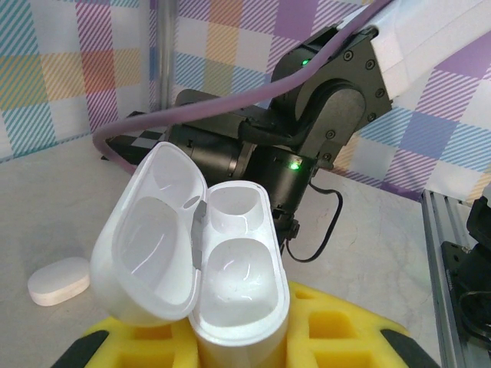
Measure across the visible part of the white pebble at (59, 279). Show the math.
True size ≈ 4.4 cm
Endpoints: (53, 263), (67, 300)
Size in the image = √((67 - 53)² + (300 - 263)²) = 40 px
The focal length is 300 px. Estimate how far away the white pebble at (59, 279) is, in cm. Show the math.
Depth = focal length × true size / size in the image = 300 × 4.4 / 40 = 33.0 cm
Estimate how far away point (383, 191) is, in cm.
65.4
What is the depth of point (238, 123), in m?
0.214
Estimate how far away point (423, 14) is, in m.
0.187
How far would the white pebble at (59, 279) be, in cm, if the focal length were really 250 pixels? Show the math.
Depth = focal length × true size / size in the image = 250 × 4.4 / 40 = 27.5 cm
